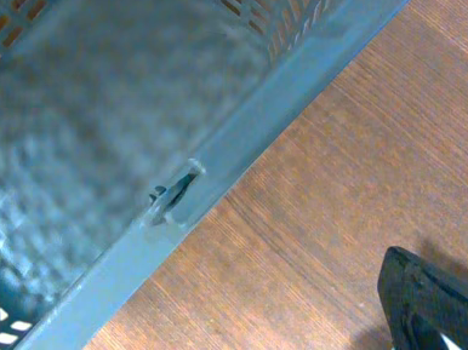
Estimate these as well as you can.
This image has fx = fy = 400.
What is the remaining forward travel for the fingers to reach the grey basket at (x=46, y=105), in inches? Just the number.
12.1

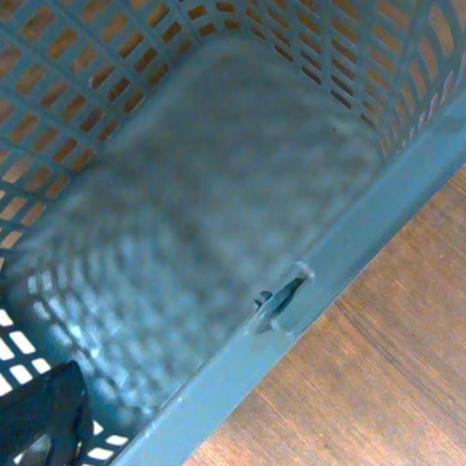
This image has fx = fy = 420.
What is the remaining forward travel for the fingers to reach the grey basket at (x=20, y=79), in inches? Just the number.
9.5

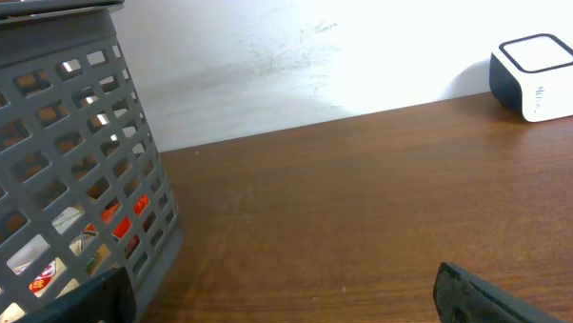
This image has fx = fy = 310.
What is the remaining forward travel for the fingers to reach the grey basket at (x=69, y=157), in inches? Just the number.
5.6

